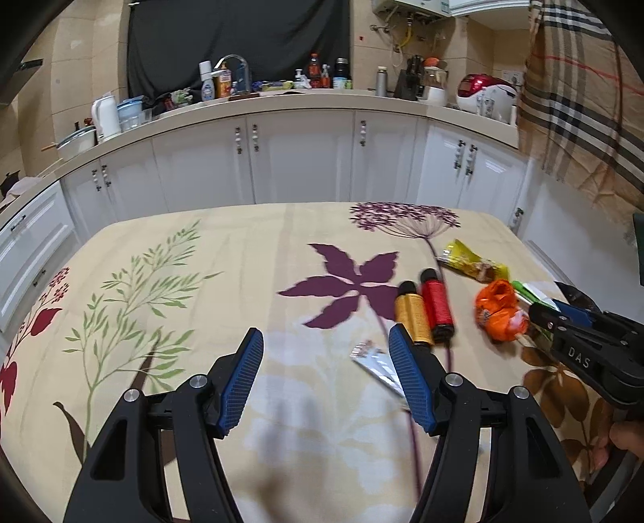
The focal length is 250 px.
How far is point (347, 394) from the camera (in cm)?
14.6
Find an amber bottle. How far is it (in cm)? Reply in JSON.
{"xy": [412, 313], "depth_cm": 17.2}
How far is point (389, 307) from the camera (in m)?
0.204
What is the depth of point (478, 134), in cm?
62.8
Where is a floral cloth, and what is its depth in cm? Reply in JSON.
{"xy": [161, 289], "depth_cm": 21.6}
